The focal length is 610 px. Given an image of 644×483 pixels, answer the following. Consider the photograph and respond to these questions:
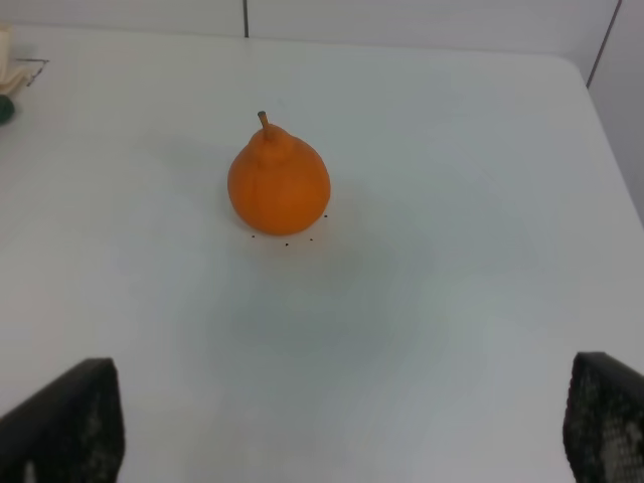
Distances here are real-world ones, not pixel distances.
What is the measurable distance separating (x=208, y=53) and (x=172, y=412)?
44.9 cm

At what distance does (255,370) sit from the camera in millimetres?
425

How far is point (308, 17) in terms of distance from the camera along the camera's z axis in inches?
28.72

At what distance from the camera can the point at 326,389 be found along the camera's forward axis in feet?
1.368

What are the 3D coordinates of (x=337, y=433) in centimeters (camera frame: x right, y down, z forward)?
(0.9, 12.3, 39.6)

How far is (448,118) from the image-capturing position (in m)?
0.638

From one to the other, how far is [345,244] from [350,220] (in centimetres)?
2.8

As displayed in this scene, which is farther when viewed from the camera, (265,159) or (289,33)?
(289,33)

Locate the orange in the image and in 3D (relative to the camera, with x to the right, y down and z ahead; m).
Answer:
(278,186), at (-0.035, -0.042, 0.462)

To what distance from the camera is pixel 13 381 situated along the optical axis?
0.414 meters

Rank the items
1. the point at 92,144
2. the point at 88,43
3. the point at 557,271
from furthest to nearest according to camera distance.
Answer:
the point at 88,43, the point at 92,144, the point at 557,271

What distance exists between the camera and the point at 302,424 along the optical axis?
39.9 centimetres

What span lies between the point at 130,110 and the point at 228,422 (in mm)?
366

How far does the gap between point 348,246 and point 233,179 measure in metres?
0.109

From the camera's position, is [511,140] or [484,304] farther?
[511,140]

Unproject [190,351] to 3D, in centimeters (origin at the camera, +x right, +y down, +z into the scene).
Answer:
(-9.4, 7.7, 43.4)

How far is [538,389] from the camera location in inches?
16.66

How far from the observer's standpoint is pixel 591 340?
452 mm
